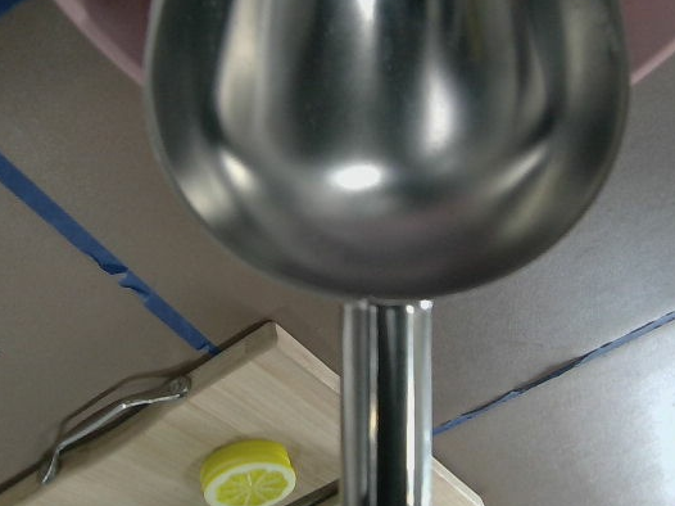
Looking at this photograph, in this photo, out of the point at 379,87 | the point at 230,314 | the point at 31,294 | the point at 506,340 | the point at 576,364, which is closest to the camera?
the point at 379,87

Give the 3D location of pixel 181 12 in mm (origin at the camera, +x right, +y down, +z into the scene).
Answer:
(-24, -37, 90)

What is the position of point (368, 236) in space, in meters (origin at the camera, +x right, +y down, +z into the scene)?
(0.005, -0.003, 0.093)

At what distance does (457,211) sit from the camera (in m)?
0.094

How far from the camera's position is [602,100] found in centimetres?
9.9

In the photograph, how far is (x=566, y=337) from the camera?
423 mm

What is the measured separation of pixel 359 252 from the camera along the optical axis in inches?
3.75

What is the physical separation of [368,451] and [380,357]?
0.056ft

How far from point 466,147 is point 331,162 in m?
0.021

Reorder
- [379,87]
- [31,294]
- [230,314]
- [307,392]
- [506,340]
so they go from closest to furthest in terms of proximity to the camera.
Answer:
[379,87] < [31,294] < [230,314] < [307,392] < [506,340]

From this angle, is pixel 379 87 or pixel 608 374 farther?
pixel 608 374

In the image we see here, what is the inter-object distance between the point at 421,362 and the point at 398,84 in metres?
0.050

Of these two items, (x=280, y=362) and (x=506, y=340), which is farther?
(x=506, y=340)

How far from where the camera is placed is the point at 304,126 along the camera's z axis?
87 mm

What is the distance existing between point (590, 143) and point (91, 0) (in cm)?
10.9

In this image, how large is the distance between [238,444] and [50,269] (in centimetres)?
16.7

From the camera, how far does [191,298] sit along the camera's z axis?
0.316 metres

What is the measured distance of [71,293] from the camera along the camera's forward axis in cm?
29.5

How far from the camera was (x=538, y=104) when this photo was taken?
0.301 feet

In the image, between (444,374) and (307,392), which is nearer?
(307,392)

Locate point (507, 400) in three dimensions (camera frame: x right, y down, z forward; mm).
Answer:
(129, 112, 459)

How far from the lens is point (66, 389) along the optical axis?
0.339 meters
